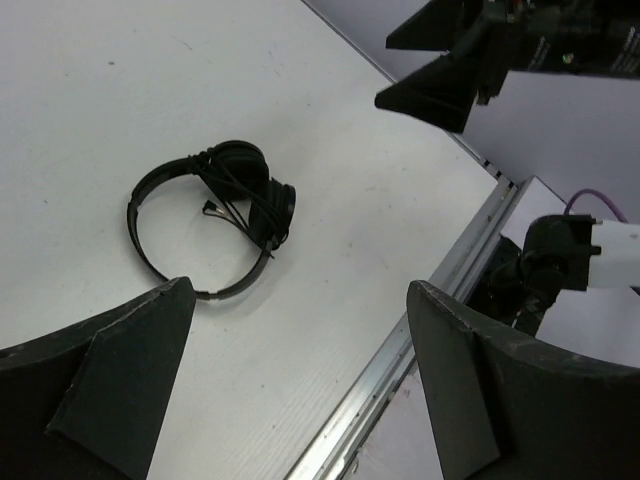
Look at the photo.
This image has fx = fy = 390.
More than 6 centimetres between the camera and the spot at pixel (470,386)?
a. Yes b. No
a
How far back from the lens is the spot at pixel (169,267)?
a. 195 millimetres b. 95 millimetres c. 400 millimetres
c
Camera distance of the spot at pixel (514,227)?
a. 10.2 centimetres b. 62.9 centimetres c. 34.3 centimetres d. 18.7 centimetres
b
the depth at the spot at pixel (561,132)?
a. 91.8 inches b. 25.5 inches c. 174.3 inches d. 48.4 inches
b
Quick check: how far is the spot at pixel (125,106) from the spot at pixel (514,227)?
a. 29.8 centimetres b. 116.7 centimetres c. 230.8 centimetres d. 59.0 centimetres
d
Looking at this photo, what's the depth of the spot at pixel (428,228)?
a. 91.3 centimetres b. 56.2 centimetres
b
